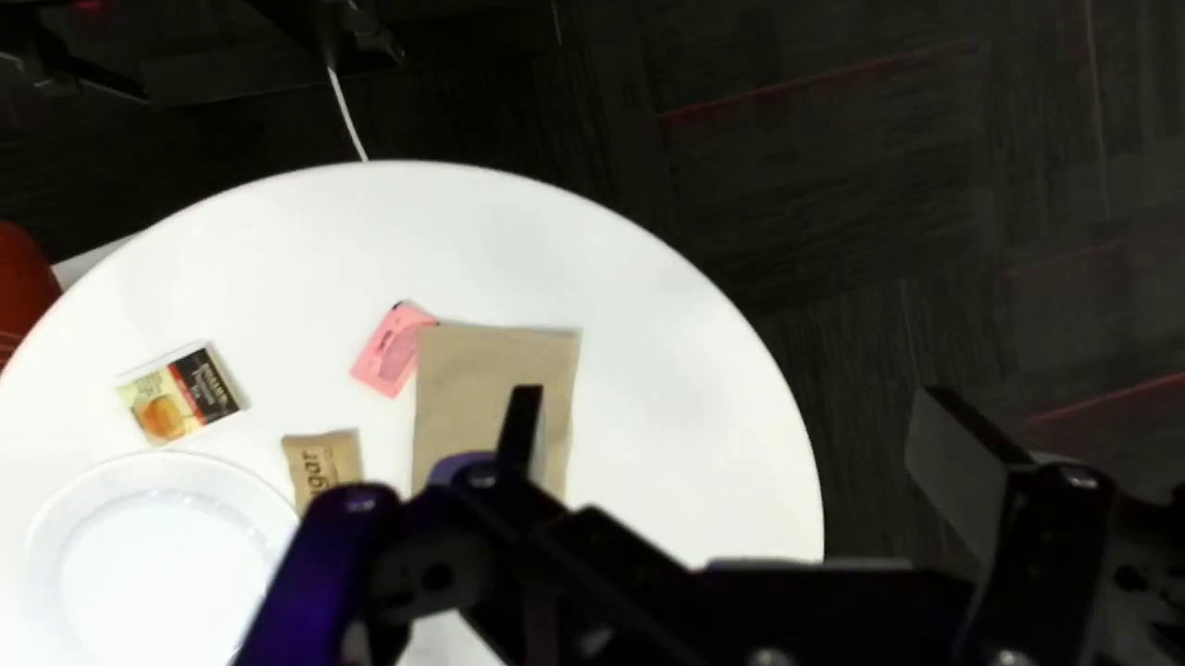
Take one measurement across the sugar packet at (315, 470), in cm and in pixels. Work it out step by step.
Physical size: about 4.7 cm
Endpoints: (290, 476), (360, 461)
Size in the image = sqrt((360 - 290)^2 + (476 - 461)^2) = 72 px
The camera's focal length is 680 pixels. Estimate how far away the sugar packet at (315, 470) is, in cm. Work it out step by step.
Depth = focal length * physical size / size in the image = 680 * 4.7 / 72 = 44.4 cm
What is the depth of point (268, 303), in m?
0.44
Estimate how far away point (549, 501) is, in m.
0.11
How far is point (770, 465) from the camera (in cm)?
51.5
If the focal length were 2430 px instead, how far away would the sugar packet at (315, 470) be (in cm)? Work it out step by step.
Depth = focal length * physical size / size in the image = 2430 * 4.7 / 72 = 158.6 cm
